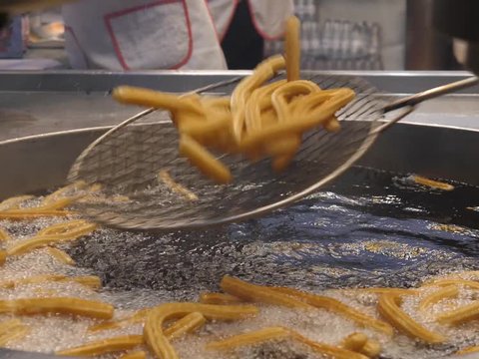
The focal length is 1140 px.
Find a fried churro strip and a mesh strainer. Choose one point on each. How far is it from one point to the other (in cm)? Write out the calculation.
Fried churro strip: at (337, 308), depth: about 104.1 cm
Mesh strainer: at (248, 184), depth: about 118.0 cm
Gap across the image: about 14.3 cm
Depth gap = 118.0 - 104.1 = 13.9 cm
Straight-line distance = sqrt(gap across the image^2 + depth gap^2) = sqrt(14.3^2 + 13.9^2) = 19.9 cm
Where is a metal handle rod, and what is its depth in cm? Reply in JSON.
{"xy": [422, 98], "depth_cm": 100.6}
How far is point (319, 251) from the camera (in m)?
1.206
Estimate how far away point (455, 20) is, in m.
0.723
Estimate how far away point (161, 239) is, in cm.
122.2
